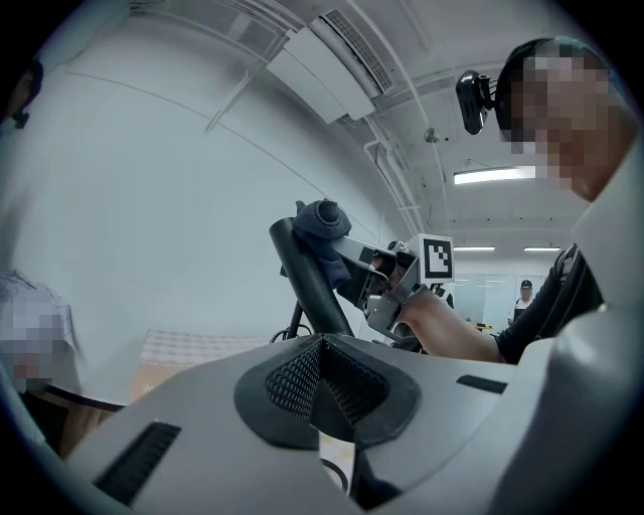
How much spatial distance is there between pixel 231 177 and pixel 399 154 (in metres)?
2.182

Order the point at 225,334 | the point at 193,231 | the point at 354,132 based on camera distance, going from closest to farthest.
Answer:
1. the point at 193,231
2. the point at 225,334
3. the point at 354,132

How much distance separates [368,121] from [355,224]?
1252 mm

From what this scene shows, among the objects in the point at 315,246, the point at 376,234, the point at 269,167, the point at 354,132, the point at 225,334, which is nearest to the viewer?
the point at 315,246

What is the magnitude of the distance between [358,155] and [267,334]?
8.705 feet

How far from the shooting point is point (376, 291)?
0.720ft

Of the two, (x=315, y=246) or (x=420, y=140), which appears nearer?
(x=315, y=246)

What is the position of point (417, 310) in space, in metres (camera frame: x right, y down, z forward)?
(0.143, 0.076, 0.200)

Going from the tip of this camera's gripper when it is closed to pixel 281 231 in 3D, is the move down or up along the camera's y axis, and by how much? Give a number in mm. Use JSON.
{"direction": "up", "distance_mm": 90}

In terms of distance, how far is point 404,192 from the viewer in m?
2.123

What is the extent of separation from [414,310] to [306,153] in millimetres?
1692

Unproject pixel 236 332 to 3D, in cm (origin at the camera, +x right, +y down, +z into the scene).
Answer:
(-58.5, 50.6, 92.1)

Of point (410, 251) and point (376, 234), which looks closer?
point (410, 251)

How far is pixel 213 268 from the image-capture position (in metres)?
0.846

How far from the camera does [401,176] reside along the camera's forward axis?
1743mm

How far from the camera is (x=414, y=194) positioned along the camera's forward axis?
2.173 metres

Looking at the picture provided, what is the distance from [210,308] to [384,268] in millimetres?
1044

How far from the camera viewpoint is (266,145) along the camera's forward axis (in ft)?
3.492

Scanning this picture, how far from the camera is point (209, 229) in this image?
826 mm

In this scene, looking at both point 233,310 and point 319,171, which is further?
point 319,171

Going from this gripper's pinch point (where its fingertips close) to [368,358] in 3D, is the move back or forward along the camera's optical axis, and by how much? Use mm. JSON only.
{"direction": "back", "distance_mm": 36}

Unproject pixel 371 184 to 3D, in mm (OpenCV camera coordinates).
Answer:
(889, -1330, 2456)

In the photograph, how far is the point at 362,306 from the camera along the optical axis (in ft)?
0.750

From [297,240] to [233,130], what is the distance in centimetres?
133.7

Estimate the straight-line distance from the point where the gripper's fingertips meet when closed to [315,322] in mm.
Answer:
72

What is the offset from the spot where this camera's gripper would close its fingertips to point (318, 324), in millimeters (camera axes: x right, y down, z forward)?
(-11, 24, 65)

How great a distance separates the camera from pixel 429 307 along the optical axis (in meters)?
0.198
